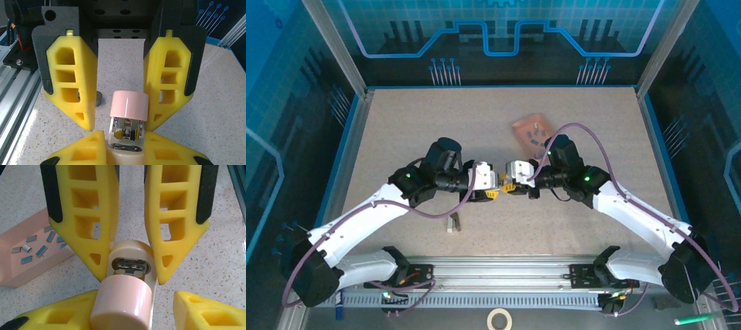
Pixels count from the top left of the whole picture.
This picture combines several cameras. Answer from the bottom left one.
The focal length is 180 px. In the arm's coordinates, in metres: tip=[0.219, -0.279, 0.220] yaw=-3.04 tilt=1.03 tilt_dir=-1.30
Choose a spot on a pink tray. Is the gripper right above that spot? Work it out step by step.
Pink tray: pixel (8, 272)
Going straight down, the gripper lands at: (138, 300)
Gap right in the image ≈ -0.353 m
Gap up in the image ≈ 0.106 m
Image right, in the arm's axes = (cos(yaw), sin(yaw)) = (cos(-3.04), sin(-3.04)) = (-0.995, -0.101)
Image up, in the arm's axes = (-sin(yaw), cos(yaw)) = (0.101, -0.995)
Move = gap right × image right + gap up × image up = -0.353 × (-0.995, -0.101) + 0.106 × (0.101, -0.995) = (0.362, -0.070) m
Target = tip + move = (0.219, -0.279) + (0.362, -0.070) = (0.581, -0.349) m
Length of the move = √(0.362² + (-0.070)²) = 0.369 m
Lined up (within 0.02 m)? 0.369 ≥ 0.02, so no
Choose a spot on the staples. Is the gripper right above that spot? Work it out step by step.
Staples: pixel (42, 251)
Going straight down, the gripper lands at: (138, 300)
Gap right in the image ≈ -0.278 m
Gap up in the image ≈ 0.149 m
Image right, in the arm's axes = (cos(yaw), sin(yaw)) = (cos(-3.04), sin(-3.04)) = (-0.995, -0.101)
Image up, in the arm's axes = (-sin(yaw), cos(yaw)) = (0.101, -0.995)
Move = gap right × image right + gap up × image up = -0.278 × (-0.995, -0.101) + 0.149 × (0.101, -0.995) = (0.292, -0.120) m
Target = tip + move = (0.219, -0.279) + (0.292, -0.120) = (0.511, -0.399) m
Length of the move = √(0.292² + (-0.120)²) = 0.316 m
Lined up (within 0.02 m)? 0.316 ≥ 0.02, so no
